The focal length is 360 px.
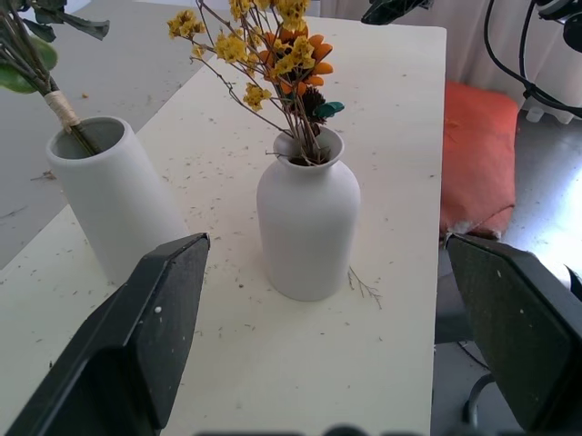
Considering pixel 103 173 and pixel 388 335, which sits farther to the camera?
pixel 388 335

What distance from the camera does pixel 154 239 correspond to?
280 mm

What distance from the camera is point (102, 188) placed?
0.767 ft

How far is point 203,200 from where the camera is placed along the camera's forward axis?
39.4 cm

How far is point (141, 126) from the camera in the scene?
48.7cm

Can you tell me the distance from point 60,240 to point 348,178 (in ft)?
0.98

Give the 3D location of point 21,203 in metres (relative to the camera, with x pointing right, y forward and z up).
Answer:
(-0.306, 0.399, 0.020)

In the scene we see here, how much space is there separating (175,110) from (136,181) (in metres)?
0.30

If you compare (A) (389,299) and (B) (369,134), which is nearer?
(A) (389,299)

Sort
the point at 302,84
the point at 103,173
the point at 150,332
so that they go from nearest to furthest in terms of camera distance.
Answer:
the point at 150,332, the point at 302,84, the point at 103,173

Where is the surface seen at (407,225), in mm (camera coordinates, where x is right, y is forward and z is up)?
(118, 365, -5)

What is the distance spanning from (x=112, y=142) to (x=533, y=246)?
4.796 feet

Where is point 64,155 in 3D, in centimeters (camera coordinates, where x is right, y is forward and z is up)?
(-15.4, 23.9, 4.4)

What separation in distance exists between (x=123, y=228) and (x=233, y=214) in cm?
13.4

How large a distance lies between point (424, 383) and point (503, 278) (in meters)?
0.22

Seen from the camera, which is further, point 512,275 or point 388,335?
point 388,335

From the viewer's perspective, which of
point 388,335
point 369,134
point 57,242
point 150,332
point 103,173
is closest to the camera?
point 150,332

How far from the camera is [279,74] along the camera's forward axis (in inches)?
6.88

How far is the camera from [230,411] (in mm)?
255

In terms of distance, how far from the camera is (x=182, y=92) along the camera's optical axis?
54.5 centimetres

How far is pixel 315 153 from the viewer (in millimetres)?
240

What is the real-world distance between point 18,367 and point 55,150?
17.8cm

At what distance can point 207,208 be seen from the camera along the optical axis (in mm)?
385
